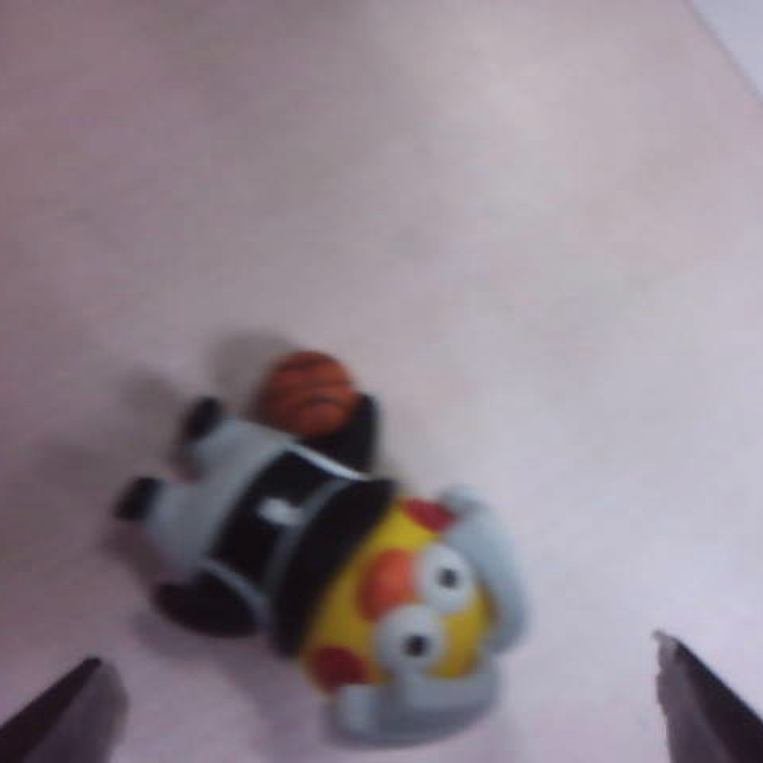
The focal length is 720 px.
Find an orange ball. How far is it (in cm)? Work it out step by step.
Location: (309, 396)
Edges: (267, 376), (352, 413)
Apparent size = √((352 − 267)² + (413 − 376)²) = 93 px
Physical size ≈ 1.5 cm
Depth = focal length × physical size / apparent size = 720 × 1.5 / 93 = 11.6 cm
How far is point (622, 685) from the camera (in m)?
0.139
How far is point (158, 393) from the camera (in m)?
0.118
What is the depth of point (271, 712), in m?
0.123
